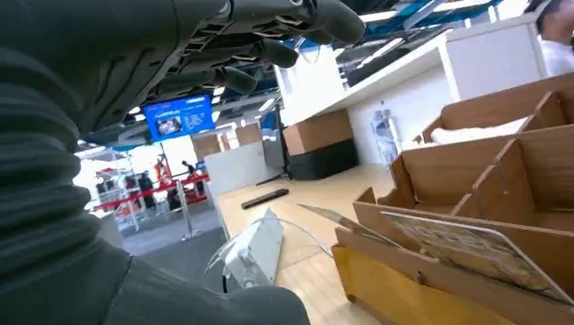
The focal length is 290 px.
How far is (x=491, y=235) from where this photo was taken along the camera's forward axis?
0.09 m

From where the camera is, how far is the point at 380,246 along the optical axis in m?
0.19

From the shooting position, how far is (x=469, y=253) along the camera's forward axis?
0.12 metres

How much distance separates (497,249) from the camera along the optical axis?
3.87 inches

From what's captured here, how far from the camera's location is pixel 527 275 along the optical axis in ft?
0.34

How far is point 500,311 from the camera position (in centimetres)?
12.3

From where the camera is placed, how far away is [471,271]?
13.5 centimetres

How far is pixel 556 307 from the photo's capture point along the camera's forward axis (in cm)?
10.2

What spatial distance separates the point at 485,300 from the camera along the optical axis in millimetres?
129

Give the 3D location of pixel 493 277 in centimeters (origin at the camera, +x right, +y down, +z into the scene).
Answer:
(8.6, 4.8, 12.5)
